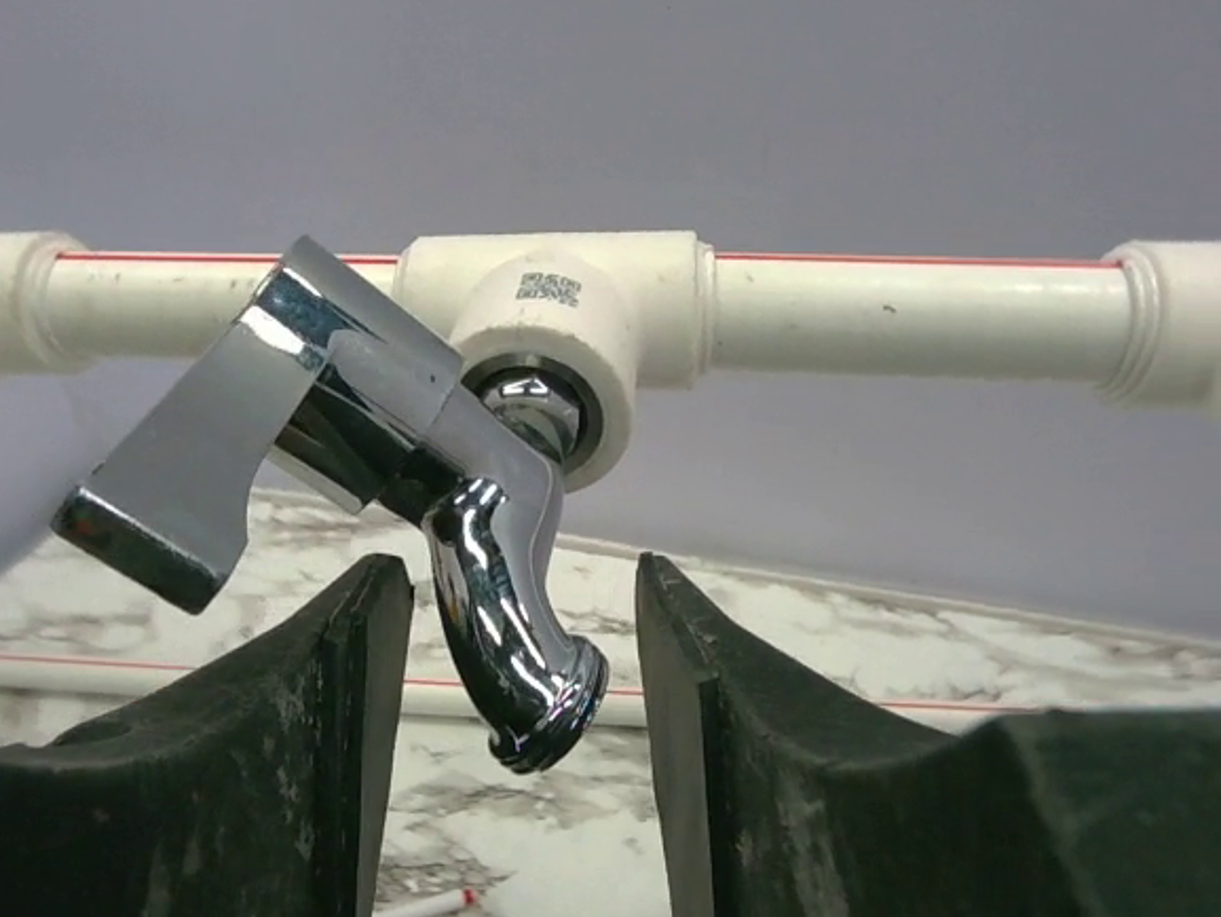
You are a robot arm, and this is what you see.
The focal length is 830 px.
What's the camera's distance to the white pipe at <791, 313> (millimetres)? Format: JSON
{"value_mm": 162}
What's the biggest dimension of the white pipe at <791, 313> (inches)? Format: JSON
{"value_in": 3}
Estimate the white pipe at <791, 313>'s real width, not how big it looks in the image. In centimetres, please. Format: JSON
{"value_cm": 2}
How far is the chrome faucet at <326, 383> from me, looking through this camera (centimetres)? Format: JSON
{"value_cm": 10}
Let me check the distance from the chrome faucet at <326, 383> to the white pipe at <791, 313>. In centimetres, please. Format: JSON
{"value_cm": 10}
